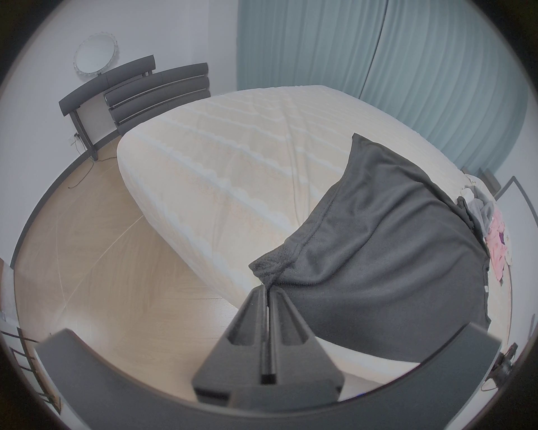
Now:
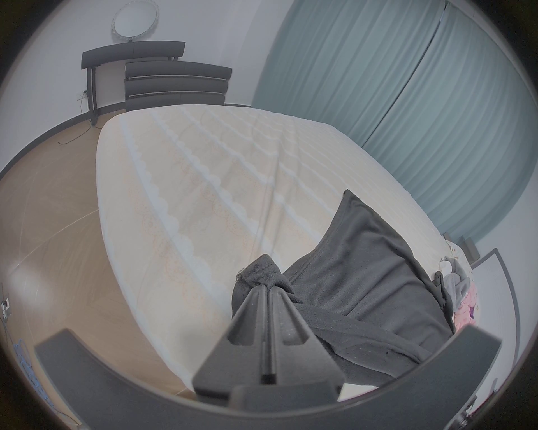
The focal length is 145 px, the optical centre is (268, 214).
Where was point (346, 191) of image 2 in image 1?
[354, 134]
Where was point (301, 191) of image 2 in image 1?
[315, 141]
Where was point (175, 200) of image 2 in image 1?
[219, 167]
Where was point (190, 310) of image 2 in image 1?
[261, 235]
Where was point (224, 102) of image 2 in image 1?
[210, 96]
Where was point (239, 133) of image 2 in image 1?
[245, 112]
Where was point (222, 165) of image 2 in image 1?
[244, 136]
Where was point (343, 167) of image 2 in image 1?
[345, 118]
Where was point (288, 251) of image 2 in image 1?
[320, 182]
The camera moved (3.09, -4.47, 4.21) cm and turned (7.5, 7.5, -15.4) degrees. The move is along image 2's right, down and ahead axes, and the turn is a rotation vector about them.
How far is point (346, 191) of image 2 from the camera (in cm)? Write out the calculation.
In image 1: (354, 134)
Lens distortion: too large to triangulate
Depth ≈ 30.4 cm
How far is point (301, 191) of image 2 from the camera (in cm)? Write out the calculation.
In image 1: (315, 141)
Lens distortion: too large to triangulate
Depth ≈ 25.3 cm
